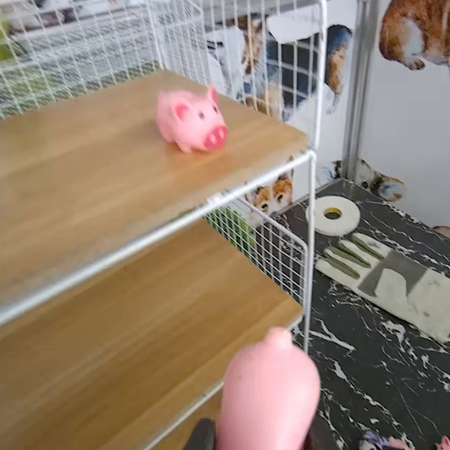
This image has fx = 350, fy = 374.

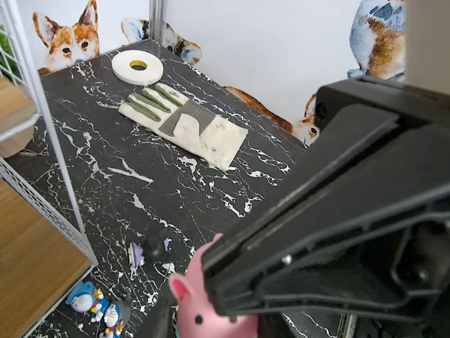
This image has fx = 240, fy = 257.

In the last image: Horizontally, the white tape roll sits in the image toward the left.
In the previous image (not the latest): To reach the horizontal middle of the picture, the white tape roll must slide left.
